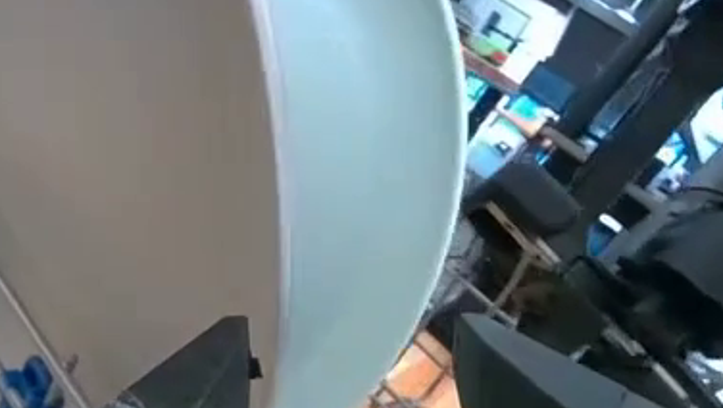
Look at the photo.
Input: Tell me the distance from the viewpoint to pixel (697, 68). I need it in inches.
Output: 21.9
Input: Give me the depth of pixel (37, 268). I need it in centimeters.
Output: 19.7
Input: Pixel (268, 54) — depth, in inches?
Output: 4.2
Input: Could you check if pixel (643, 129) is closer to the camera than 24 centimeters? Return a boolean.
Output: False
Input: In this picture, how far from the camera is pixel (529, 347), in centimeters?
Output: 9.4
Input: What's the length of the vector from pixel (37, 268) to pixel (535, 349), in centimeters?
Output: 16.9
